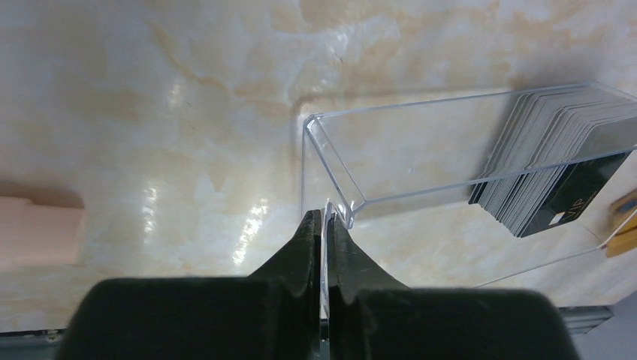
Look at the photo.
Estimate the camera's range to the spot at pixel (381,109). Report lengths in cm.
About 17.0 cm
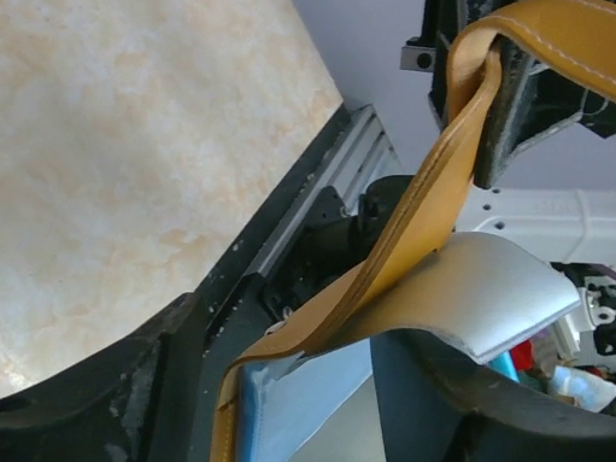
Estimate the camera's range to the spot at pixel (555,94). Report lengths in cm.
About 18.0 cm
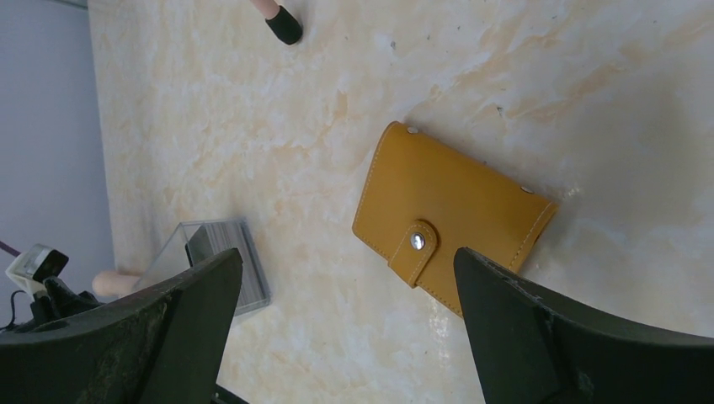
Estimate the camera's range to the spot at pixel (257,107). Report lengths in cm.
About 34.1 cm
